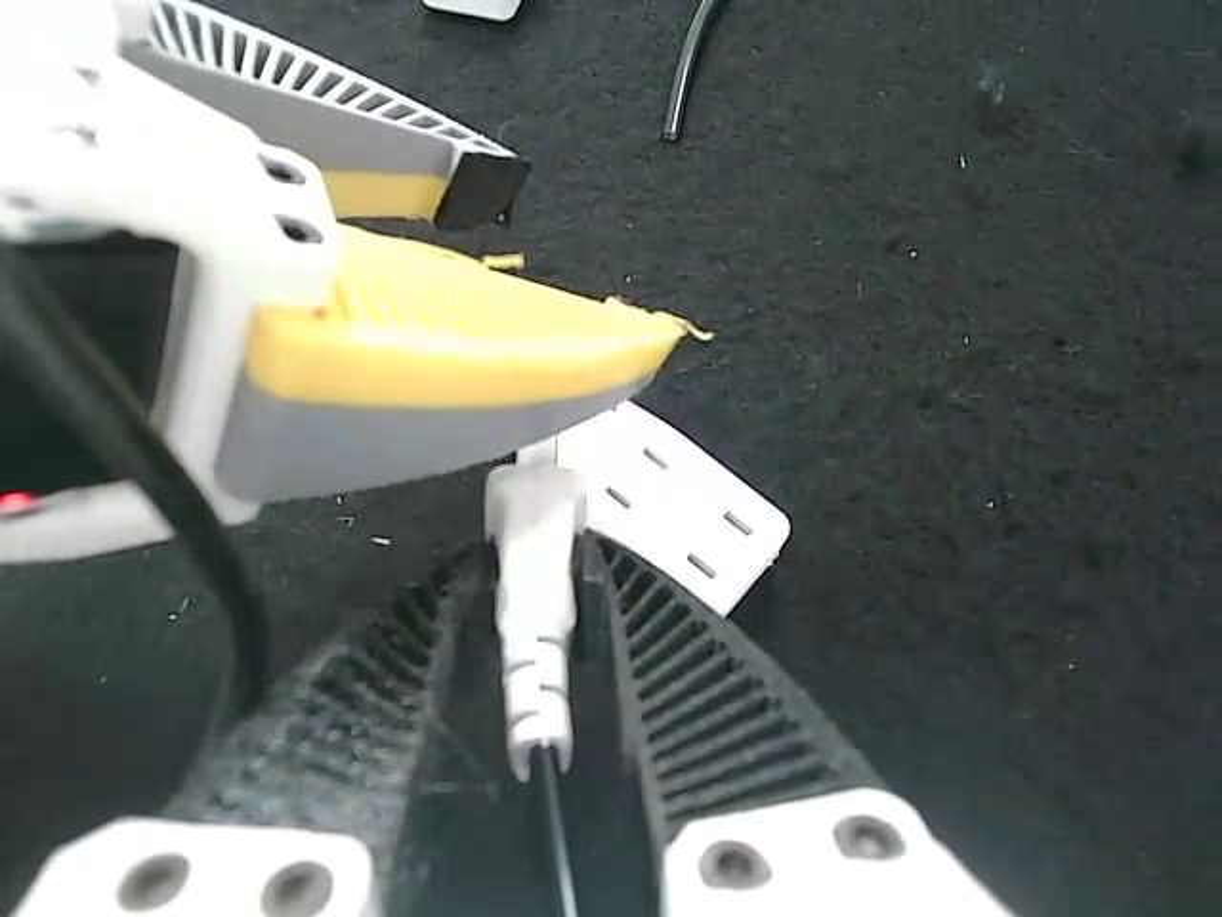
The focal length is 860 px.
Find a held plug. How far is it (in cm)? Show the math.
Position in the image: (529, 612)
Edge pixels: (495, 621), (575, 621)
Apparent size = 575 - 495 = 80 px
Actual size ≈ 1.1 cm
Depth = focal length * actual size / apparent size = 860 * 1.1 / 80 = 11.8 cm
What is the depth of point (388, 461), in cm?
10.4
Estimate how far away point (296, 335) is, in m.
0.09
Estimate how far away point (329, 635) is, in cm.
18.0
